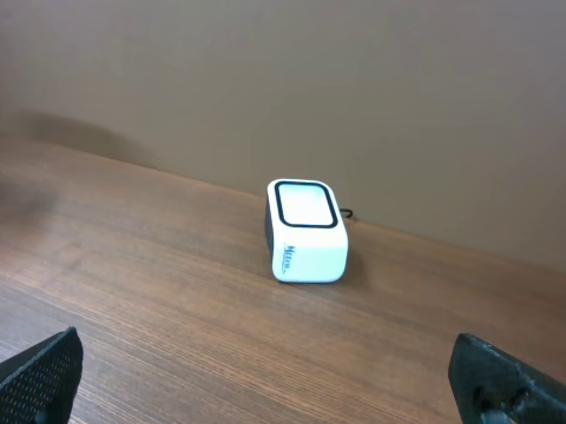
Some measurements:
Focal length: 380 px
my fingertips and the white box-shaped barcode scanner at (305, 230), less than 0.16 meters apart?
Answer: no
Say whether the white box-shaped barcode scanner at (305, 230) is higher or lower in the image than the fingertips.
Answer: higher
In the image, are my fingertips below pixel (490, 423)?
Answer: no
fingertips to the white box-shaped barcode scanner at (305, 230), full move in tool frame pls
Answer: right: 0.044 meters / down: 0.135 meters / forward: 0.327 meters
